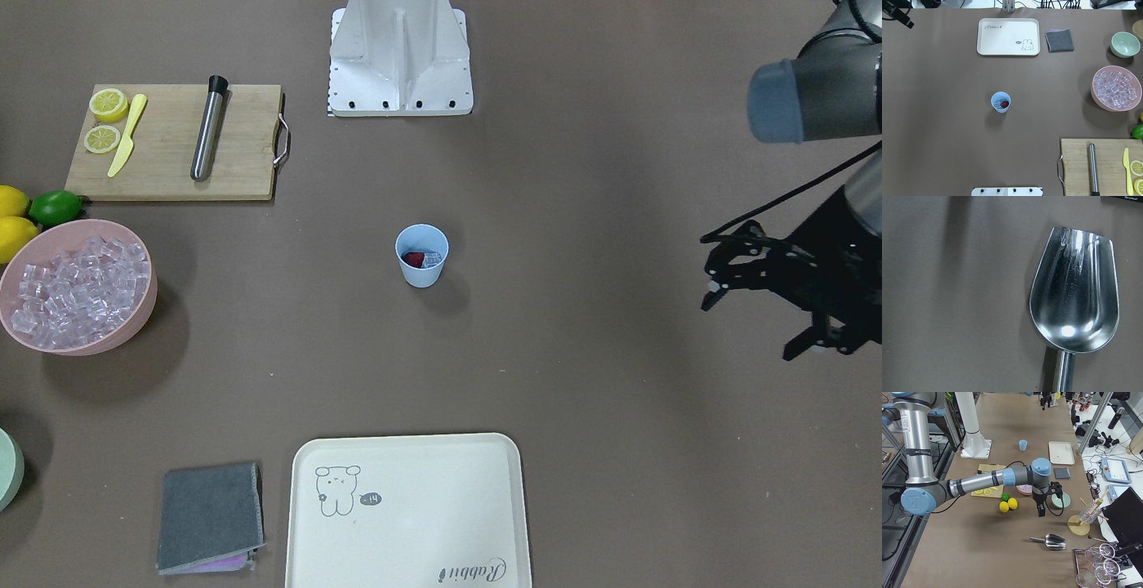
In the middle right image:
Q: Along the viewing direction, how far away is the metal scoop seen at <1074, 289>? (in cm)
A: 40.8 cm
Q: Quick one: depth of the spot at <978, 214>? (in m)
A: 0.419 m
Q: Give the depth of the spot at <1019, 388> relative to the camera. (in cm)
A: 40.8 cm
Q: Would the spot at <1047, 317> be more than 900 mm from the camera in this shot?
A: no
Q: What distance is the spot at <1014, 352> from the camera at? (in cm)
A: 41.1 cm
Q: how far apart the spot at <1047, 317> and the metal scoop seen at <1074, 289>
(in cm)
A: 4.4 cm
